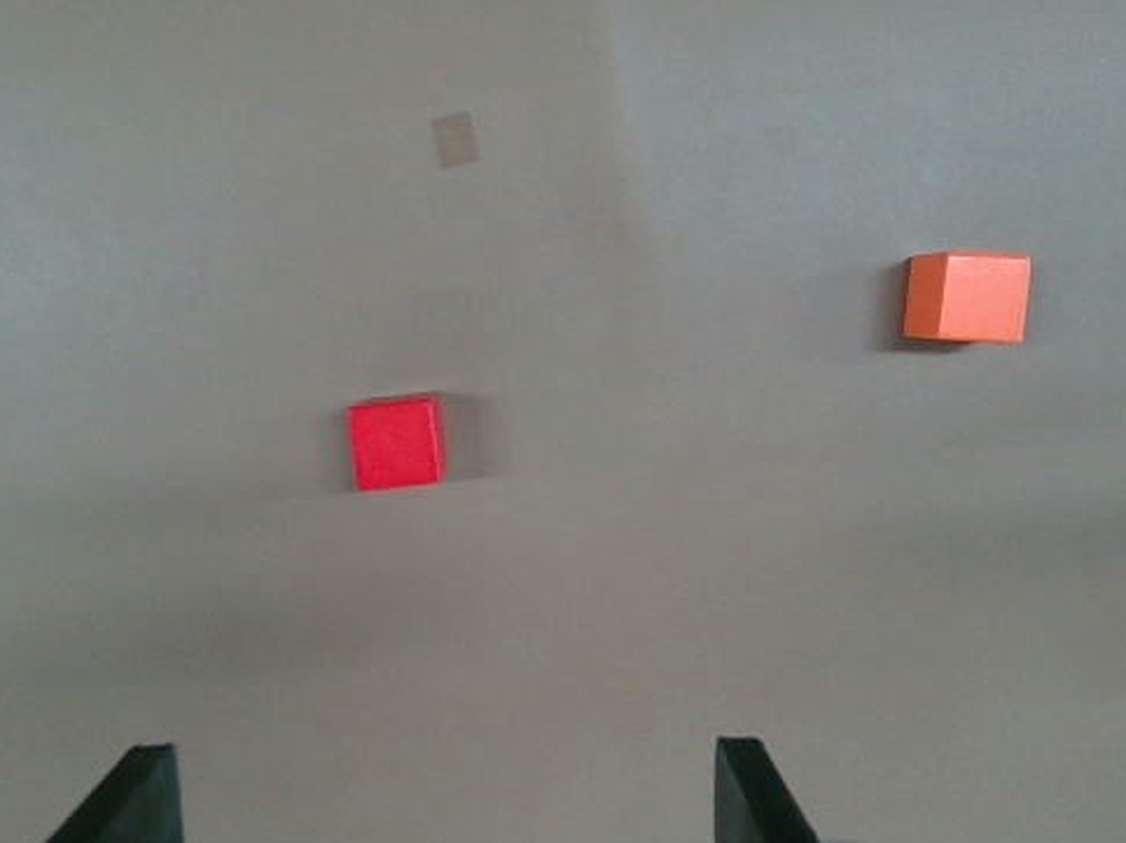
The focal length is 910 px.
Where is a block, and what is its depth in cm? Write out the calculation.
Pixel: (965, 295)
Opposite edges: (964, 342), (970, 251)
Size in the image = √((970 - 964)² + (342 - 251)²) = 91 px
True size ≈ 5.1 cm
Depth = focal length · true size / size in the image = 910 · 5.1 / 91 = 51.0 cm
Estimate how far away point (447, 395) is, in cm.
56.2
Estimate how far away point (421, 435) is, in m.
0.517
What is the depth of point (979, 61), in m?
0.536
